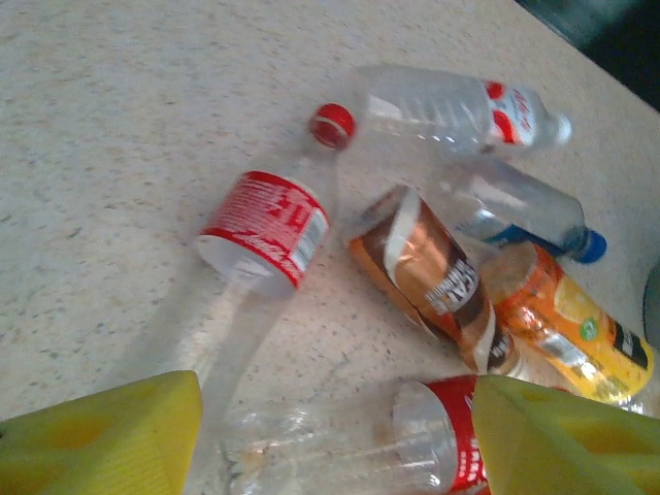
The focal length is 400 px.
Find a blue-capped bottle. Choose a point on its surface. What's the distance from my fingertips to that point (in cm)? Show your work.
Where the fingertips would meet: pixel (335, 394), depth: about 9.3 cm
Blue-capped bottle: pixel (489, 201), depth: about 29.0 cm
Ahead = object depth - fingertip depth = 29.0 - 9.3 = 19.7 cm
Right of the fingertips: about 11.4 cm
Down from the fingertips: about -6.7 cm
Straight-line distance = sqrt(ahead^2 + right^2 + down^2) = sqrt(19.7^2 + 11.4^2 + (-6.7)^2) = 23.7 cm
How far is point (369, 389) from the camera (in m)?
0.265
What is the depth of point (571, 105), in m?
0.461
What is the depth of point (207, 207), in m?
0.258
